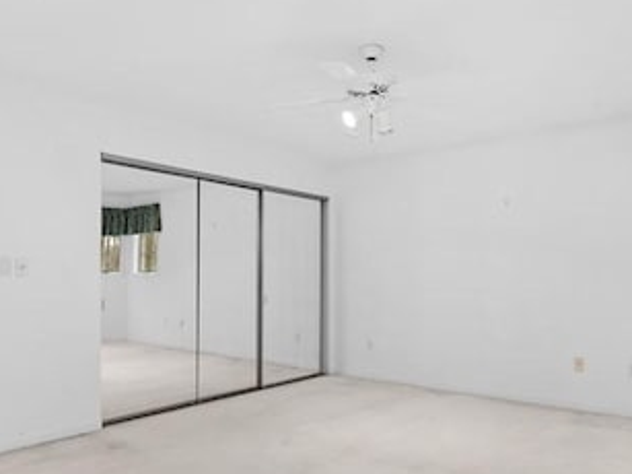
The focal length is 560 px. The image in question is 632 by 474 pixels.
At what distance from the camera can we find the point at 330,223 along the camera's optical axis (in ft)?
20.8

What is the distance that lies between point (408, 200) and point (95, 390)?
344cm

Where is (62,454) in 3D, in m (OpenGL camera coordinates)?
(-1.59, -1.37, -3.46)

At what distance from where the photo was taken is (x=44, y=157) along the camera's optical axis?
12.7 feet

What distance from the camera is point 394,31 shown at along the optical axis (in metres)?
2.99

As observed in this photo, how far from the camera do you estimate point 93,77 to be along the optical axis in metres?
3.72

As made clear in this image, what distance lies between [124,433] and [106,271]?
1.46 m

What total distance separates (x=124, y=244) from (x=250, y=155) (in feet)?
4.62

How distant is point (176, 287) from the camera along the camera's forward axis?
527 cm

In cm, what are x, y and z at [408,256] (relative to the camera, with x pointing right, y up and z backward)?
(96, -22, -577)

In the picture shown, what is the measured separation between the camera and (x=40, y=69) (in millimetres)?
3578

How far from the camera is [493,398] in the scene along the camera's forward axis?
5011 mm

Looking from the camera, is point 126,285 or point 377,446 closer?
point 377,446

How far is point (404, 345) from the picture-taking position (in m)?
5.74

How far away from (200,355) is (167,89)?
2556mm

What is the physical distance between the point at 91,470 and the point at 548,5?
11.3 ft

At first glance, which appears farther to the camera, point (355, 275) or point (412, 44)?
point (355, 275)

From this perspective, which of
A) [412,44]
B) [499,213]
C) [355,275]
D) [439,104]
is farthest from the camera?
[355,275]

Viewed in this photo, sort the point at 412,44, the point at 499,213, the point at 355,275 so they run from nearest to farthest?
1. the point at 412,44
2. the point at 499,213
3. the point at 355,275

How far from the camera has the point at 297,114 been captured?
177 inches

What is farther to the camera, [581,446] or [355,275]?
[355,275]

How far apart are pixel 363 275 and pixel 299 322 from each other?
873 millimetres

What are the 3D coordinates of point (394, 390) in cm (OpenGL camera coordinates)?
(77, -151, -537)
